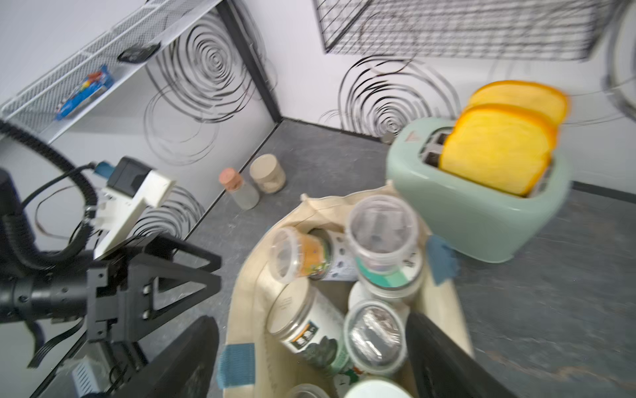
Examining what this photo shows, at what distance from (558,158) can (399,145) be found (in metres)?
0.192

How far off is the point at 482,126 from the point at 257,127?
67.4cm

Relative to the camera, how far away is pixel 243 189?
1.917 ft

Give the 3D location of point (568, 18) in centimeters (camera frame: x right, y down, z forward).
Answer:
(34.7, -22.6, 30.0)

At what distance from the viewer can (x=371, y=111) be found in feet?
1.974

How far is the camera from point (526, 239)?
1.012ft

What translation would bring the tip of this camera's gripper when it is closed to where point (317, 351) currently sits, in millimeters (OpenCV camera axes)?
(7, 130, 187)

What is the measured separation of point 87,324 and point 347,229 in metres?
0.238

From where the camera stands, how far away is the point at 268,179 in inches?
23.11

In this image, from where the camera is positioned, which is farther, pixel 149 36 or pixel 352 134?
pixel 352 134

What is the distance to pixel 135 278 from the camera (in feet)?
0.632

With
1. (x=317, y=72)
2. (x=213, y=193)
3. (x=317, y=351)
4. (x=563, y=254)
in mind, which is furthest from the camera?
(x=213, y=193)

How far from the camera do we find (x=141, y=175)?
22.0 centimetres

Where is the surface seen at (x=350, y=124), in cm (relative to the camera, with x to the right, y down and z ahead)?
(11.8, -21.0, 67.9)

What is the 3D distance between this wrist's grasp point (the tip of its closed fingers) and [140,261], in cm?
18.6

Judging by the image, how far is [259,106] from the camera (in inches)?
30.34

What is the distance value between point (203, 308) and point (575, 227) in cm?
73.6

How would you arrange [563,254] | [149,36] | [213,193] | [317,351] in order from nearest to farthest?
[317,351] < [563,254] < [149,36] < [213,193]

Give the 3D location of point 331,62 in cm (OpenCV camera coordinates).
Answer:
(4.9, -32.3, 56.8)

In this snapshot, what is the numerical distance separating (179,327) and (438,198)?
592 millimetres

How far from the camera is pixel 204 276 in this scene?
0.741 feet

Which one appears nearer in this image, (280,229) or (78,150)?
(280,229)

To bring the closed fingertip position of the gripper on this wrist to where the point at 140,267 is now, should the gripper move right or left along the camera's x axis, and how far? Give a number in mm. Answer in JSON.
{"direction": "left", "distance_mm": 151}

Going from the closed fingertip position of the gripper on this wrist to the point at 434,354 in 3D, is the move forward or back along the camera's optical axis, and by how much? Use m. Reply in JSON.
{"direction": "back", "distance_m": 0.021}

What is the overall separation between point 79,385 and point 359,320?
2.196 feet

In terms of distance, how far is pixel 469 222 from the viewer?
0.326 m

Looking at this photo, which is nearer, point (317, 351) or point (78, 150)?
point (317, 351)
